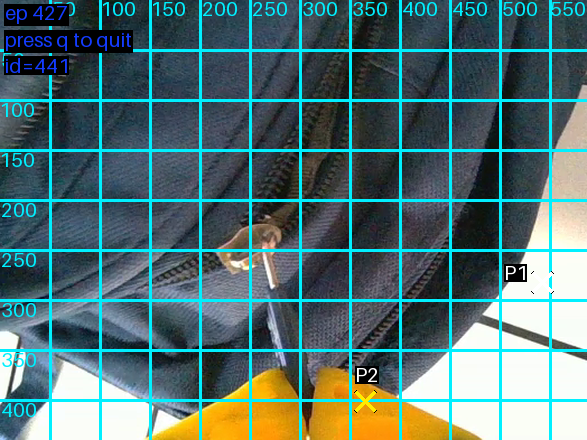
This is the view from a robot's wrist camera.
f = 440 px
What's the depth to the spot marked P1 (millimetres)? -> I'd estimate 170 millimeters.
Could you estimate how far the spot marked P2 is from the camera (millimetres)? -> Depth: 74 millimeters.
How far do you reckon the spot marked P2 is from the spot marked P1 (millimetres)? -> It's about 129 millimeters.
